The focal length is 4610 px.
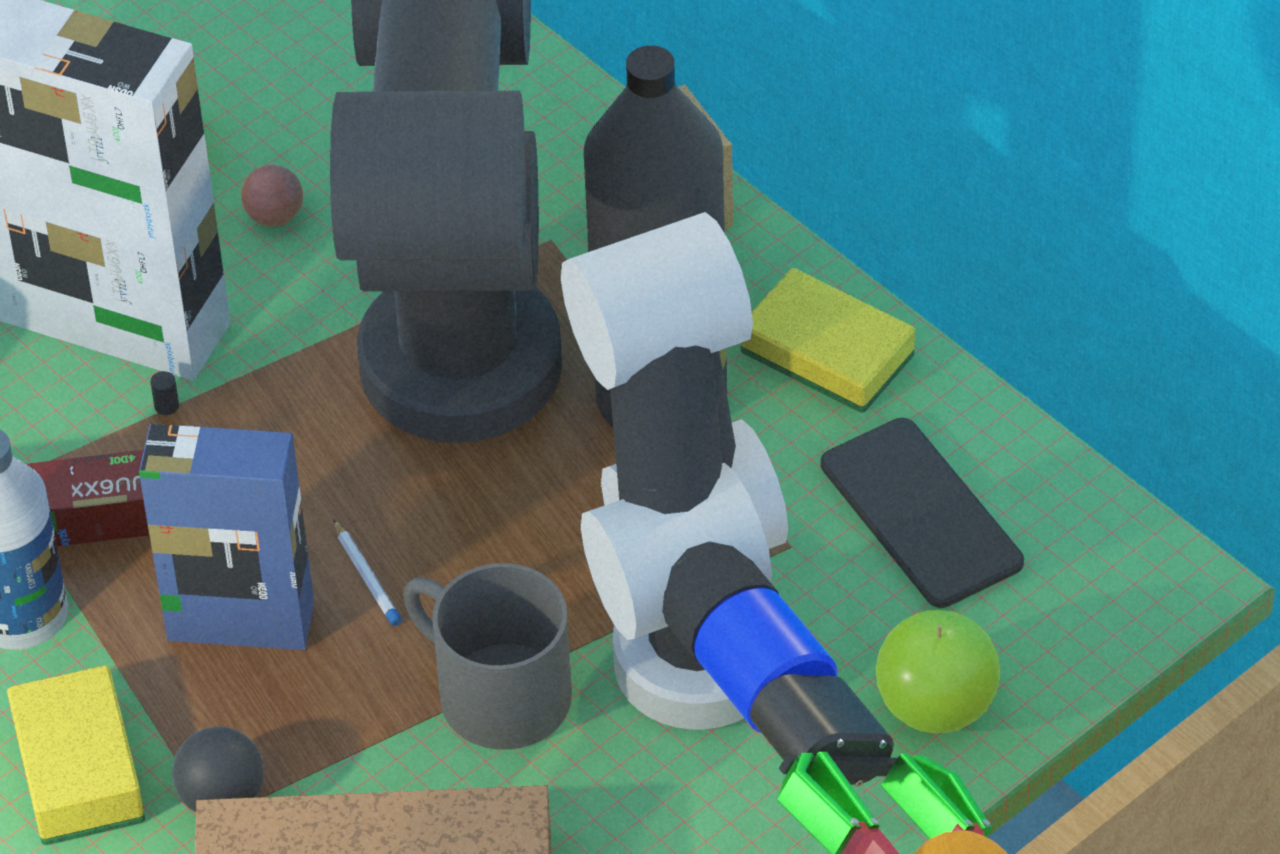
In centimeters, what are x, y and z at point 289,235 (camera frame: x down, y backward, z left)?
(-13.2, -317.8, 24.2)

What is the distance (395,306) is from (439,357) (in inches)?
2.92

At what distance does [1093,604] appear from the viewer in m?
2.951

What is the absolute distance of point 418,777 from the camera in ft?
9.436

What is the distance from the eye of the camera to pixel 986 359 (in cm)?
349.2

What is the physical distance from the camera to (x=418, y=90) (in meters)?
2.830

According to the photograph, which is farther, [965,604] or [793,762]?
[965,604]

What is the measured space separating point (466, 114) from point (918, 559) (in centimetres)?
43.8

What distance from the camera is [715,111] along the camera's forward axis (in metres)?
3.608

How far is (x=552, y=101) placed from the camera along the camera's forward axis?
3.255 meters

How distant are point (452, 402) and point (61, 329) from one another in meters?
0.284

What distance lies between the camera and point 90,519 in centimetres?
298.5

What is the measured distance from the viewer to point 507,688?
2.839 meters

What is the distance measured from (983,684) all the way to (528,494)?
35.3cm

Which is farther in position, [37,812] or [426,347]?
[426,347]

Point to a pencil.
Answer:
[368, 575]

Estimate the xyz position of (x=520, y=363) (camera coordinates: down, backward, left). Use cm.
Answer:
(-4.2, -304.9, 7.9)

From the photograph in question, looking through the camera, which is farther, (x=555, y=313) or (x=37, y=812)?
(x=555, y=313)
